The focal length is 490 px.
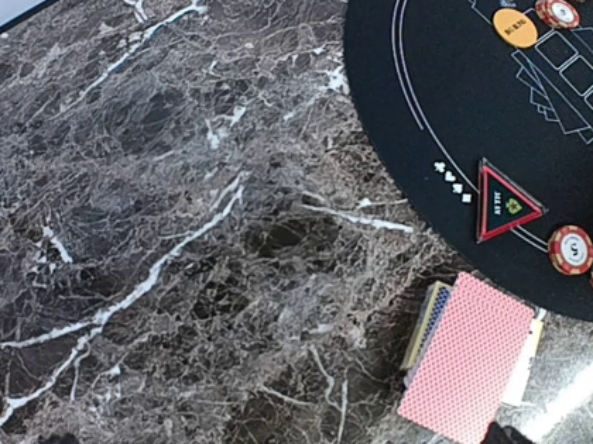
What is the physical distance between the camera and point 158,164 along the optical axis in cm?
36.7

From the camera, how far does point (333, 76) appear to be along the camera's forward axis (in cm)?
39.8

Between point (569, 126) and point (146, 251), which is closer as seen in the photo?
point (146, 251)

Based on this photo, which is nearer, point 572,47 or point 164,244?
point 164,244

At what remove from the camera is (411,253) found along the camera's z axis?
353 mm

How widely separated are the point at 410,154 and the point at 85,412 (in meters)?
0.314

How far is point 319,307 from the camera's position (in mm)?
338

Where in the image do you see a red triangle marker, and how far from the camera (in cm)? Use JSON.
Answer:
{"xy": [506, 203], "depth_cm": 36.2}

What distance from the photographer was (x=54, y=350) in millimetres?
318

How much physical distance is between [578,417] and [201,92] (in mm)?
406

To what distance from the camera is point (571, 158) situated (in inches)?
15.06

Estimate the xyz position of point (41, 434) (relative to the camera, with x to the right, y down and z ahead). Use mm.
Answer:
(-185, 158, 298)

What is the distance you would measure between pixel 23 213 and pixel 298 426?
10.60 inches

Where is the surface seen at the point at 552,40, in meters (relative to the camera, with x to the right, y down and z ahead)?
(0.265, -0.183, 0.425)

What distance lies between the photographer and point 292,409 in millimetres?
315

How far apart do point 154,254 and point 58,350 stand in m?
0.104

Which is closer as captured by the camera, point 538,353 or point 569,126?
point 538,353

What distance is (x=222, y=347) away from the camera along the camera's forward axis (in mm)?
326
